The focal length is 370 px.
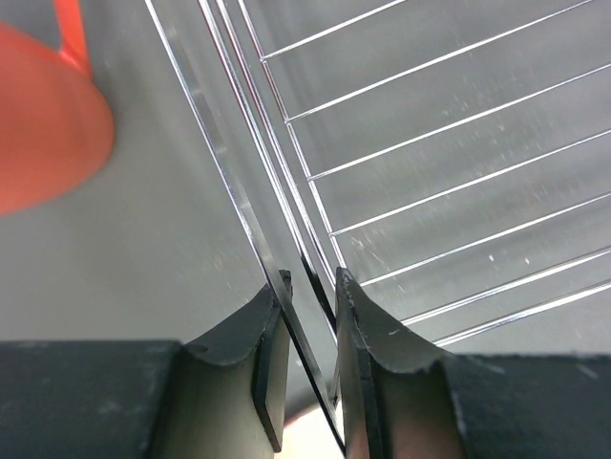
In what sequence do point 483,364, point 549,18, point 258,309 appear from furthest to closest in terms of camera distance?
point 549,18, point 258,309, point 483,364

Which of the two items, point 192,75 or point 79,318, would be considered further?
point 79,318

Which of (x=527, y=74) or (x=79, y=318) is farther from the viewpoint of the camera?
(x=79, y=318)

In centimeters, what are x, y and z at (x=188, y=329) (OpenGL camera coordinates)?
(-7.4, -6.1, -22.7)

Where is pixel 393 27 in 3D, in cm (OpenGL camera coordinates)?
(4.3, 10.5, -19.1)

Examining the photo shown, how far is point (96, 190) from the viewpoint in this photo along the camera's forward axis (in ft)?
0.69

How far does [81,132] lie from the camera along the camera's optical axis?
164 mm

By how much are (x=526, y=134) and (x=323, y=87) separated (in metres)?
0.11

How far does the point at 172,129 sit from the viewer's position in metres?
0.20

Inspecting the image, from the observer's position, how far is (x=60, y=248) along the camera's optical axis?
21.8cm

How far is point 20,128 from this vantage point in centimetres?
12.5

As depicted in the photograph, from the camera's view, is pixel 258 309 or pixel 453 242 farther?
pixel 453 242

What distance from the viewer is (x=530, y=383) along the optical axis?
0.03 metres

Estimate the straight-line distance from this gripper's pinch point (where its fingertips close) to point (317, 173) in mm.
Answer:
77

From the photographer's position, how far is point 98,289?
223mm

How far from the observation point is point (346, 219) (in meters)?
0.21

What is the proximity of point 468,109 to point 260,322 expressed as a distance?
17.0 cm

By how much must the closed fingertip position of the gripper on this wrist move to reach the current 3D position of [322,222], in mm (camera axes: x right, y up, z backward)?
(6, 24, -63)

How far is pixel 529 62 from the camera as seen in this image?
7.64 inches

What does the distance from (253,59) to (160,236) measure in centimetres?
11.1

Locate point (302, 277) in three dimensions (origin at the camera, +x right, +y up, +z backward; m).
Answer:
(-0.005, -0.028, -0.220)

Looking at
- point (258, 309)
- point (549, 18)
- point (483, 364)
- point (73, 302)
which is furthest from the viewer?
point (73, 302)

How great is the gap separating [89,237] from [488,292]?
0.778ft

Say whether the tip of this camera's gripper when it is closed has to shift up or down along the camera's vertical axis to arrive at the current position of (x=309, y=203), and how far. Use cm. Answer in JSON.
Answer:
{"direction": "up", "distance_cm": 3.4}

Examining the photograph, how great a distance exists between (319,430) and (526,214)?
17.9 centimetres

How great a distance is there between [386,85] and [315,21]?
49mm

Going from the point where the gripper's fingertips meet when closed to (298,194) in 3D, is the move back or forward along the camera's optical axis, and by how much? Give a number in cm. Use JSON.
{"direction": "forward", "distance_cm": 6.0}
